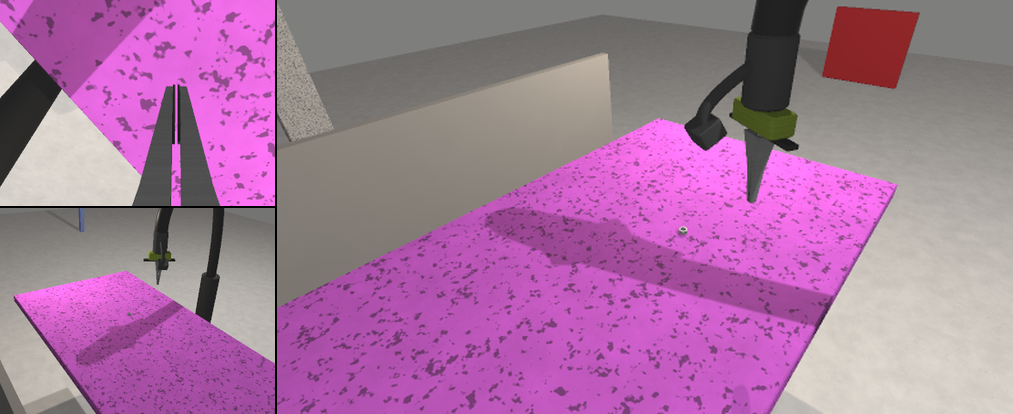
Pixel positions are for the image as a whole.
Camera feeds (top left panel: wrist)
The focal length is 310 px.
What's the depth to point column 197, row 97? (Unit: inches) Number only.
9.9
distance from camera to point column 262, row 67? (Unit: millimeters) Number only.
227
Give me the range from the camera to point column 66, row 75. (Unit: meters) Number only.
0.255
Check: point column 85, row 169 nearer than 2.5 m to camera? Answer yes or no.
Yes
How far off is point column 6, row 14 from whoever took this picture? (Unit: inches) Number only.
9.1
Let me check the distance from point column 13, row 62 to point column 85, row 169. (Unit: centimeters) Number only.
49.1
